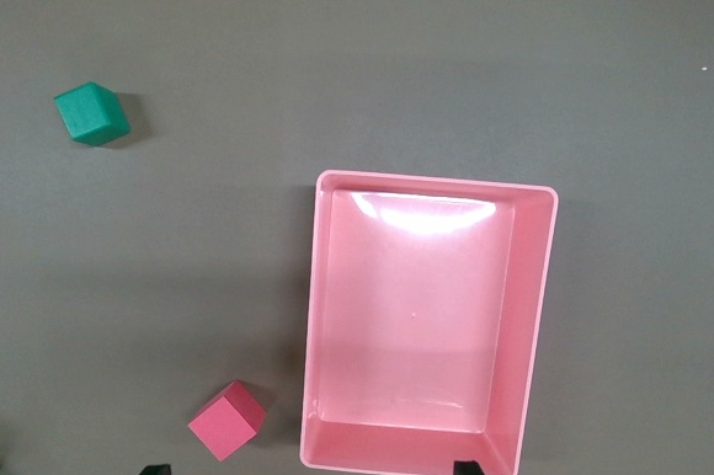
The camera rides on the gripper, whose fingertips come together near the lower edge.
lateral correction for the pink rectangular plastic bin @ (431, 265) ... right
fingertips to the pink rectangular plastic bin along approach axis ... 42.3 centimetres
up-down alignment to the pink rectangular plastic bin, tool frame ... 5.0 centimetres up
